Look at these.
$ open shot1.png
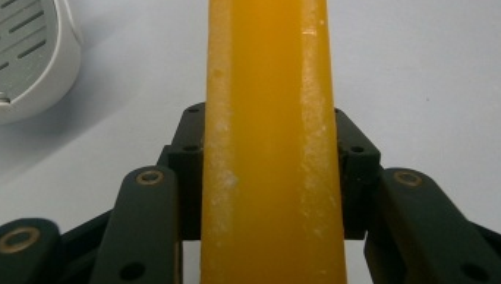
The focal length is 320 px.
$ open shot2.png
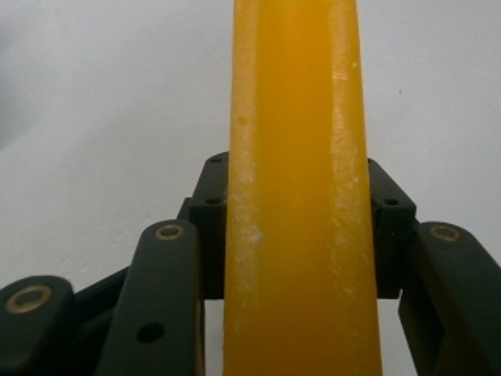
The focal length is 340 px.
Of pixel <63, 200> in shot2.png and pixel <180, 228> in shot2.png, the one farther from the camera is pixel <63, 200> in shot2.png.
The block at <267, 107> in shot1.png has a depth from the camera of 77 mm.
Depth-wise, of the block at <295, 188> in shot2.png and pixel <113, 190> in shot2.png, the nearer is the block at <295, 188> in shot2.png.
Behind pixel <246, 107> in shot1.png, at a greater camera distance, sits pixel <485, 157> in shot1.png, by 135 mm.
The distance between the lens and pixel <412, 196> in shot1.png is 71 mm.
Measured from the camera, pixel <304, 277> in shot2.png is 70 mm away.
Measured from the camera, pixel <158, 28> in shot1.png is 211 mm away.
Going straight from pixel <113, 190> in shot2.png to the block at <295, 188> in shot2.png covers 127 mm.
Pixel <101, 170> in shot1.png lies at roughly 187 mm from the camera.
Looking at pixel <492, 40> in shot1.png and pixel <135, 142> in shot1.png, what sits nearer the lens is pixel <135, 142> in shot1.png.
